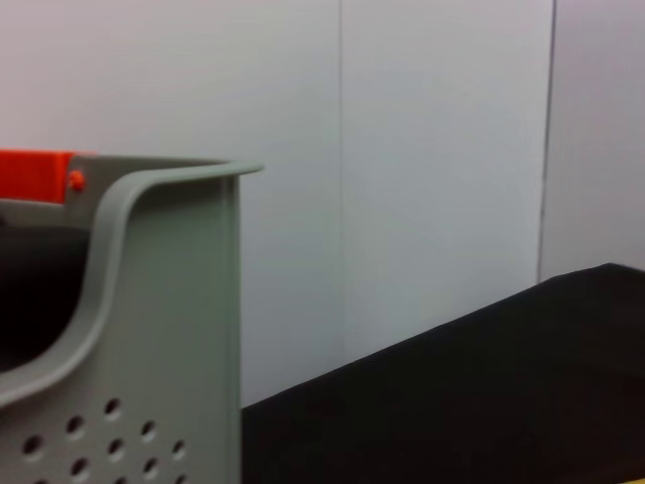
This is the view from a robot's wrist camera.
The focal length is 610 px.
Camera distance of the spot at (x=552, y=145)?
Approximately 0.807 m.
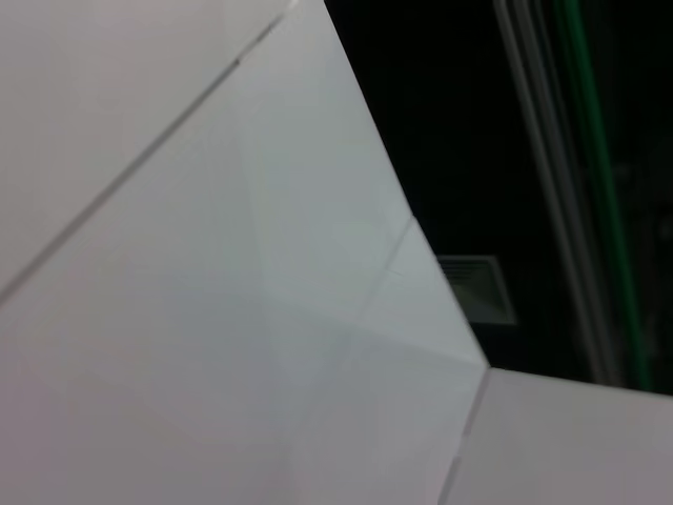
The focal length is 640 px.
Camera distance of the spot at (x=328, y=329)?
Approximately 0.832 m.
